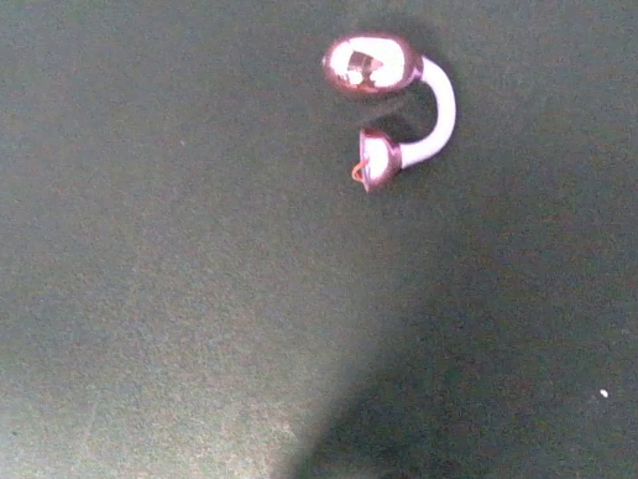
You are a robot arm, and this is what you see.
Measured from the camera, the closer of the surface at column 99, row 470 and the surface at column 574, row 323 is the surface at column 574, row 323.
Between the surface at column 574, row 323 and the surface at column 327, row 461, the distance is 6 cm.
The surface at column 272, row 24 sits 12 cm from the camera.
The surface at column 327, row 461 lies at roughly 12 cm from the camera.
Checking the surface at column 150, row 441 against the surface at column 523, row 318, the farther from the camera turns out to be the surface at column 150, row 441.
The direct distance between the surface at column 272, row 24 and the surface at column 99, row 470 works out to 12 cm.
